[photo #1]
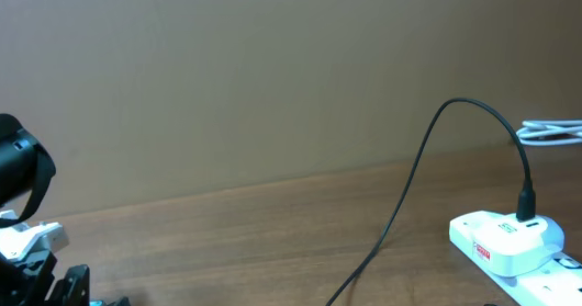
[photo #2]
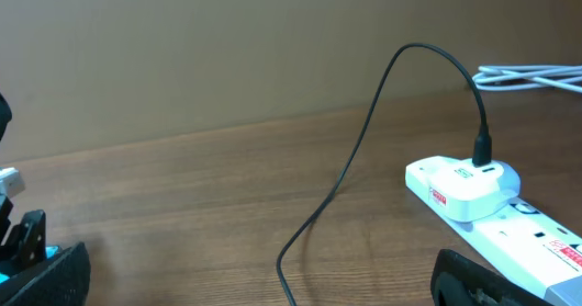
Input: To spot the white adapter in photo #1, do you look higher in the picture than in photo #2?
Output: No.
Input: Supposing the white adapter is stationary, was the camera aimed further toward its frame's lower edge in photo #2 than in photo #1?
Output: Yes.
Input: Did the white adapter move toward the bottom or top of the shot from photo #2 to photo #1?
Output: Bottom.
